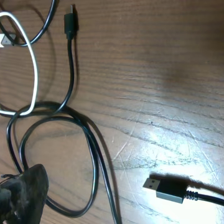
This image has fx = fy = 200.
Input: What move in the gripper's own frame would carry the fingertips to the USB plug at (165, 188)?
(A) 2.1 centimetres to the left, 5.2 centimetres up, 5.0 centimetres forward
(B) 2.1 centimetres to the right, 5.2 centimetres up, 5.0 centimetres forward
(C) 2.1 centimetres to the right, 5.2 centimetres down, 5.0 centimetres forward
(D) 2.1 centimetres to the left, 5.2 centimetres down, 5.0 centimetres forward
Output: C
